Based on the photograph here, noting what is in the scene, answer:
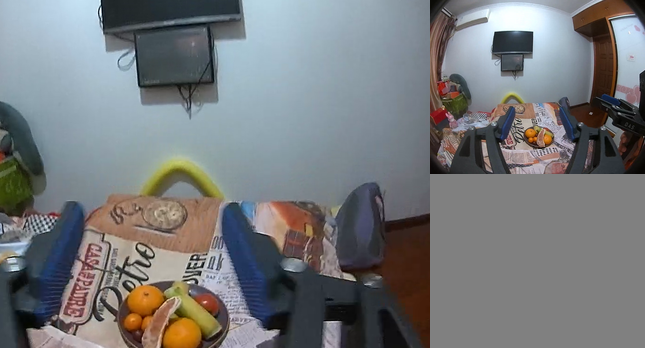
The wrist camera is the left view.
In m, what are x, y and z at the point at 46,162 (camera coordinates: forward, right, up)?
(1.589, -1.046, 0.053)

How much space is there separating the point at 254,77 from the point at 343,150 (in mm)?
645

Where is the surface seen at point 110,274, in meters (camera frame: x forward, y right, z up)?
(0.583, -0.219, -0.230)

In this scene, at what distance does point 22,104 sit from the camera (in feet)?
4.832

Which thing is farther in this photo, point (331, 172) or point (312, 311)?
point (331, 172)

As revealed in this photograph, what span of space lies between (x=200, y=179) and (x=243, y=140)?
0.308 metres

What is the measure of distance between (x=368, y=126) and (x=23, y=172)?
2093mm

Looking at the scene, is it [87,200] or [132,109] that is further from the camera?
[87,200]

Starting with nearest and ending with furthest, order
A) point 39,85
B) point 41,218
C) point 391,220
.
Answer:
point 41,218, point 39,85, point 391,220

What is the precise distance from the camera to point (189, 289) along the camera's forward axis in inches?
20.64

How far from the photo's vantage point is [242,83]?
1417mm

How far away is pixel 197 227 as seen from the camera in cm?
77.8

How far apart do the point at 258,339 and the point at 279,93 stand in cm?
123.5

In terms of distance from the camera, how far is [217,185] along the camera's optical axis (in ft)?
5.245

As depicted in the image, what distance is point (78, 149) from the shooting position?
1556 mm

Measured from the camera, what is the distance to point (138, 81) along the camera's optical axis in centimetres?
136.0

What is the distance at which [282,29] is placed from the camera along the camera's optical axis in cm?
131.9

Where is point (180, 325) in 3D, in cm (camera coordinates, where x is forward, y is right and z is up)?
(39.6, -4.0, -23.2)

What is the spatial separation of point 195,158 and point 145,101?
408 millimetres

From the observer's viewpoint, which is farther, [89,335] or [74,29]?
[74,29]

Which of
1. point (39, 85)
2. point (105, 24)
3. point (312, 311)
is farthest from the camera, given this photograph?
point (39, 85)

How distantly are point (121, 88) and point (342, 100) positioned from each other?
3.959 ft

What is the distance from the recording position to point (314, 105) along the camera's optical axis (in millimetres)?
1440
